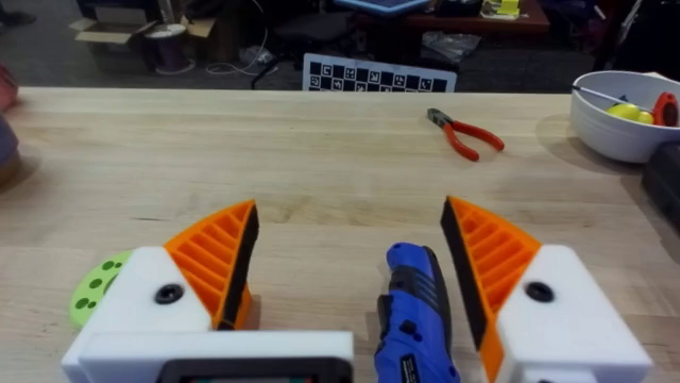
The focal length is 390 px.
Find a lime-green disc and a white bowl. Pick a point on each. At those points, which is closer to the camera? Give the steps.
Lime-green disc: pixel (92, 286), depth ≈ 32.8 cm
White bowl: pixel (622, 138), depth ≈ 44.1 cm
Depths: 32.8 < 44.1
Answer: lime-green disc
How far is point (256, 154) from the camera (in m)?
0.508
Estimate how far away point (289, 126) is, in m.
0.563
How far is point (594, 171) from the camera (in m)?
0.471
